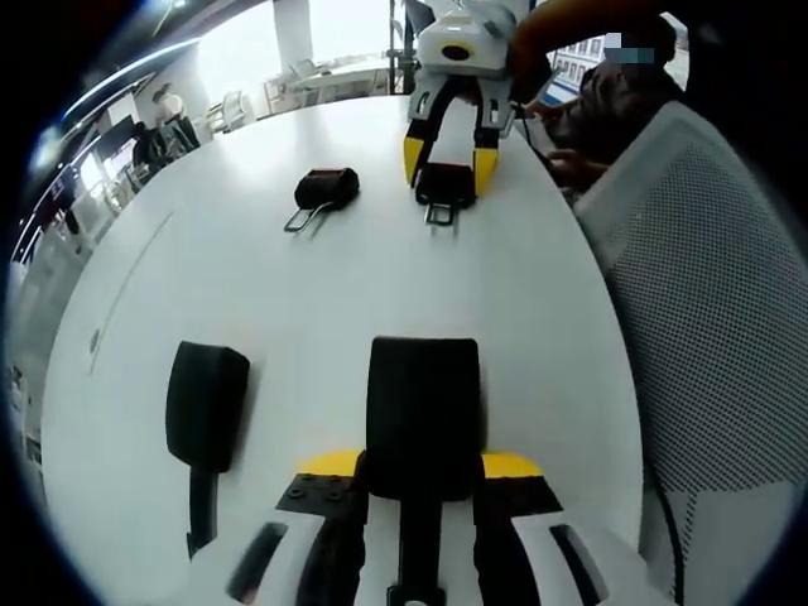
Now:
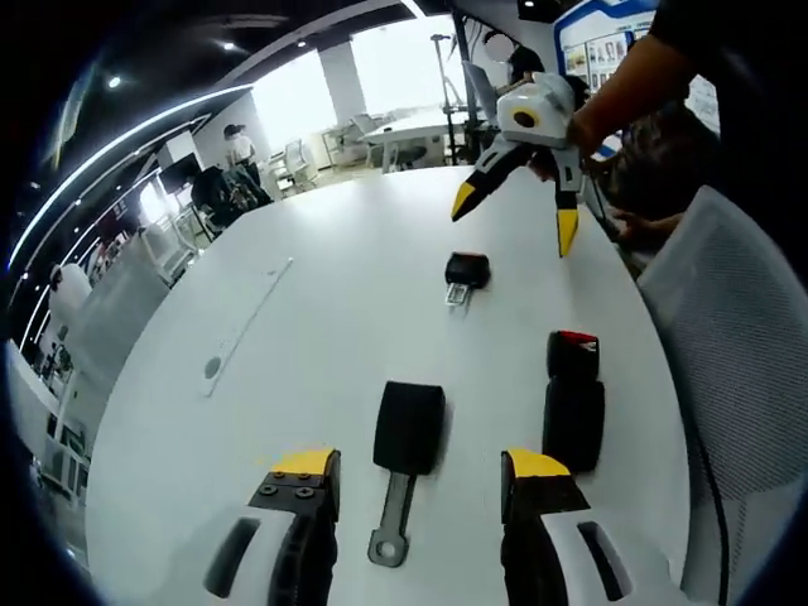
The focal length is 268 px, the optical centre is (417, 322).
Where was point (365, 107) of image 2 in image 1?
[311, 54]
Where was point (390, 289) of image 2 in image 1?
[243, 224]
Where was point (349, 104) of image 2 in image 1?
[295, 51]
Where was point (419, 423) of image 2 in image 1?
[208, 399]
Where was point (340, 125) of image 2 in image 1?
[283, 73]
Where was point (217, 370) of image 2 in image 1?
[99, 340]
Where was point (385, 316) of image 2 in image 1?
[227, 256]
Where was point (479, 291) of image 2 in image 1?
[341, 214]
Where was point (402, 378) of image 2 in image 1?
[223, 334]
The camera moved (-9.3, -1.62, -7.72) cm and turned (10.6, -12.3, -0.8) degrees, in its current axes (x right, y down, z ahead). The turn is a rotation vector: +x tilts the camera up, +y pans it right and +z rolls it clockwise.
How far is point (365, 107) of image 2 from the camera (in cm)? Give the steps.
Same point in image 1: (311, 54)
Lens distortion: too large to triangulate
Depth ≈ 303.8 cm
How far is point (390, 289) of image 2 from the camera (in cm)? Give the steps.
Same point in image 1: (243, 224)
Lens distortion: too large to triangulate
Depth ≈ 35.2 cm
